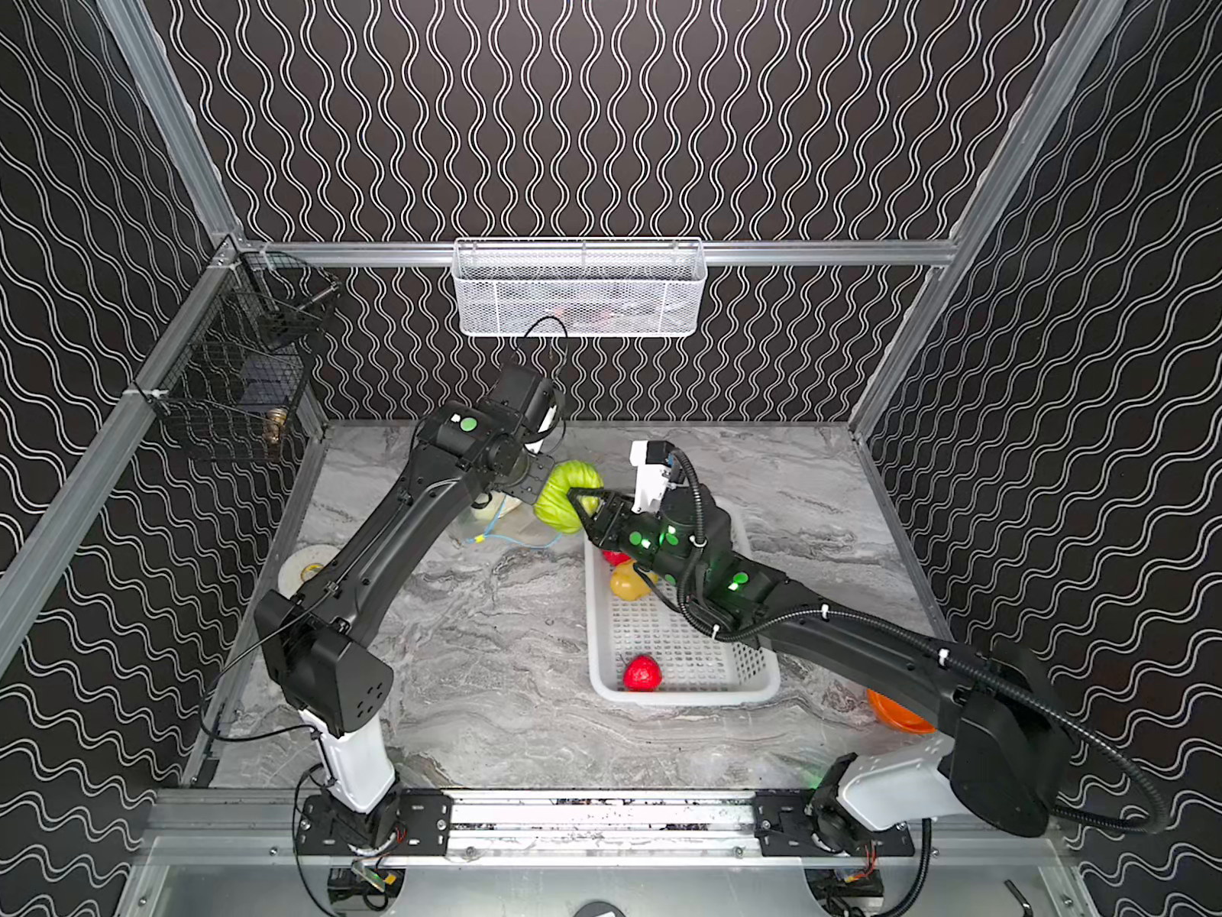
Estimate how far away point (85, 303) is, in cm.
65.5
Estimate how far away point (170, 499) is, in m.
0.800
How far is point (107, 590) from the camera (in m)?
0.693
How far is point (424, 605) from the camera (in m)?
0.968
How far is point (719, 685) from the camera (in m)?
0.875
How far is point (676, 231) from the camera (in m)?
0.954
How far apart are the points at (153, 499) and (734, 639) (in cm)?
76.6
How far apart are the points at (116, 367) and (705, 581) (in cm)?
75.3
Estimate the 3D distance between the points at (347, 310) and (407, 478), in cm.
68.2
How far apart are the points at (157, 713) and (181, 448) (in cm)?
36.1
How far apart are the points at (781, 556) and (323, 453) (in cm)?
93.5
